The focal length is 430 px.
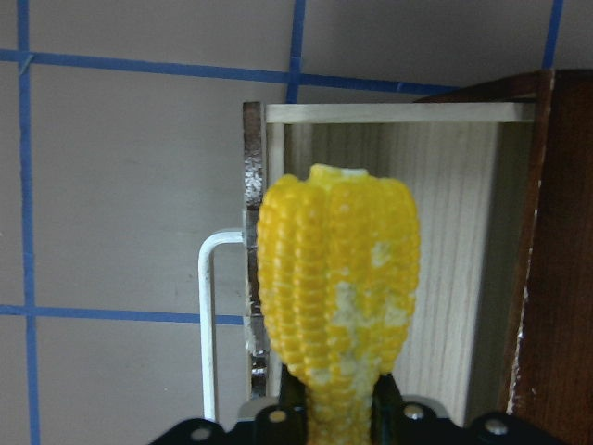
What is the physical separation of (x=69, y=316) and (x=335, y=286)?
0.37 meters

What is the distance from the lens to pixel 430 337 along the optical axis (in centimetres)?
29.4

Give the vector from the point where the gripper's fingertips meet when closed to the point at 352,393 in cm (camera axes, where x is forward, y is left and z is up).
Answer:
(-3.5, -0.3, 0.8)

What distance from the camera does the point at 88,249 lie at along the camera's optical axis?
394 mm

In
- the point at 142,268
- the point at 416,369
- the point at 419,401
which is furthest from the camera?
the point at 142,268

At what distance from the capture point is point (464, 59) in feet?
1.27

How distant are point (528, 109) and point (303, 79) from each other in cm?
20.6

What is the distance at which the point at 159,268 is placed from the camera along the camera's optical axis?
1.322 ft

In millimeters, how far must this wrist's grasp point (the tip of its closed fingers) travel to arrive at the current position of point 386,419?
49

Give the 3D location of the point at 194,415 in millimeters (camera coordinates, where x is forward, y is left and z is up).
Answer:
(438, 107, -195)

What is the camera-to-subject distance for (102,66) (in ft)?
1.19

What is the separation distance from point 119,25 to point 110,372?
0.32 m

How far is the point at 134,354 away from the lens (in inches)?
16.46

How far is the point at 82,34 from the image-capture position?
35.7 cm

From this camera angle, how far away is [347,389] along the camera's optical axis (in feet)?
0.41

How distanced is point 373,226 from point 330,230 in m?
0.01

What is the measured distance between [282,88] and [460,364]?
26.4cm

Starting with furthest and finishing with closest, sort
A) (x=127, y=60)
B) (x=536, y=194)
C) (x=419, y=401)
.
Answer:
(x=127, y=60) → (x=536, y=194) → (x=419, y=401)

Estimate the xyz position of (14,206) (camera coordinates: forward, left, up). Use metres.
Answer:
(0.380, 0.253, 0.016)

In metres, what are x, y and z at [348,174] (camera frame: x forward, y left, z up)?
(0.127, -0.015, 0.015)

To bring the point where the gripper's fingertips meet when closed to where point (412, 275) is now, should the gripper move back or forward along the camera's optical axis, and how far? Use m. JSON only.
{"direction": "back", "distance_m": 0.033}

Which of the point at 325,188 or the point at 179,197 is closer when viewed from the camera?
the point at 325,188

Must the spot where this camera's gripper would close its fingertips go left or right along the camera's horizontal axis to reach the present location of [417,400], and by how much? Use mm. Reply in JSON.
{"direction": "right", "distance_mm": 20}

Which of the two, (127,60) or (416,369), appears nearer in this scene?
(416,369)

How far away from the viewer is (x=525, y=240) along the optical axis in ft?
0.67

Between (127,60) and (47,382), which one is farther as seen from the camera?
(47,382)
